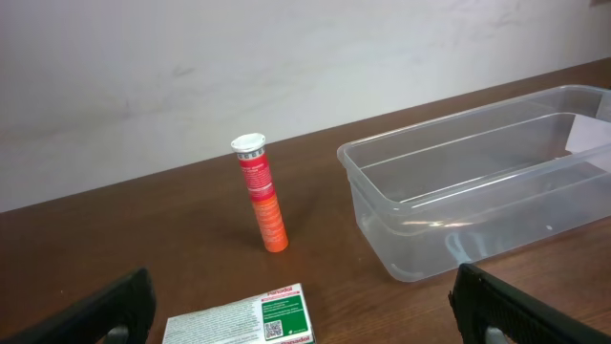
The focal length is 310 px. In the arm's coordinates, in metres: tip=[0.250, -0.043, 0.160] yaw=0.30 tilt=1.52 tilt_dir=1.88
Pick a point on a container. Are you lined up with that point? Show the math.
Container: at (531, 178)
Where the gripper would land if it went straight down: below the image
Offset right in the image ≈ 0.169 m
Offset up in the image ≈ 0.143 m
Image right, in the arm's axes = (cos(yaw), sin(yaw)) = (cos(0.30), sin(0.30)) = (0.955, 0.296)
Image up, in the arm's axes = (-sin(yaw), cos(yaw)) = (-0.296, 0.955)
Move = offset right × image right + offset up × image up = 0.169 × (0.955, 0.296) + 0.143 × (-0.296, 0.955) = (0.119, 0.187) m
Target = tip + move = (0.250, -0.043) + (0.119, 0.187) = (0.369, 0.144) m
Distance to move = √(0.119² + 0.187²) = 0.222 m
Lined up (within 0.02 m)? 0.222 ≥ 0.02, so no
